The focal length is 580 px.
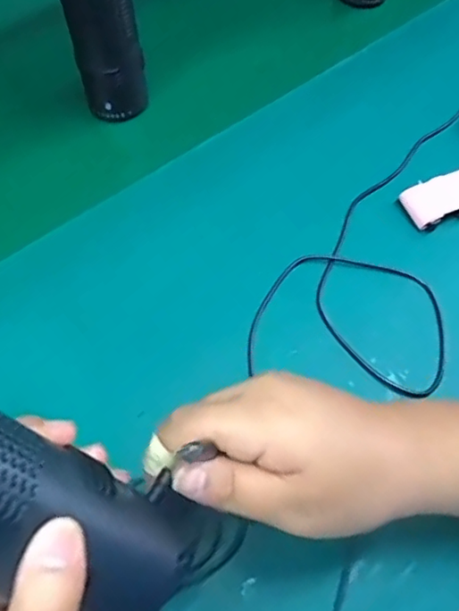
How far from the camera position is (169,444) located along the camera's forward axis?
0.27 meters

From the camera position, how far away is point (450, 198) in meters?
0.45

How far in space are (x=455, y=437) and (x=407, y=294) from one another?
0.15 meters

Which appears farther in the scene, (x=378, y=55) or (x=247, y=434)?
(x=378, y=55)

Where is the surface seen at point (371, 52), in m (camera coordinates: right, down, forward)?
(0.140, -0.248, 0.549)

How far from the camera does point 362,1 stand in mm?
570

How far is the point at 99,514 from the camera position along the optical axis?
0.763 feet

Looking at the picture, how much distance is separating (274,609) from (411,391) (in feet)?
0.50

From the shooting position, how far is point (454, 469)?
281 mm

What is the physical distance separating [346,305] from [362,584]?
0.17 metres

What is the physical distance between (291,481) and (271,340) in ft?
0.50

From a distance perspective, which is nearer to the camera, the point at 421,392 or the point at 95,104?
the point at 421,392

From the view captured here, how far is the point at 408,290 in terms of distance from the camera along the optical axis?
0.43 metres

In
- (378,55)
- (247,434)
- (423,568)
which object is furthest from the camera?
(378,55)

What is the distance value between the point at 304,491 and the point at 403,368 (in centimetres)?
16.8

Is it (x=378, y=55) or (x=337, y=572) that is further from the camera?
(x=378, y=55)

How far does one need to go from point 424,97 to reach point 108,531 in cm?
49.5

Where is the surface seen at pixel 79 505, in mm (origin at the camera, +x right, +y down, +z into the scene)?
(-56, 73, 226)

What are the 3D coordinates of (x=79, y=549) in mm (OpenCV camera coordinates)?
(-50, 79, 203)

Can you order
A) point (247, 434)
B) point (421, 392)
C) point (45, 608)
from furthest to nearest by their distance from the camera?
point (421, 392) → point (247, 434) → point (45, 608)

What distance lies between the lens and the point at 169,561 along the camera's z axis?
0.25 meters

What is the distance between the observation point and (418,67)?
548mm

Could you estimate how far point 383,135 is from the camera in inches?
23.18
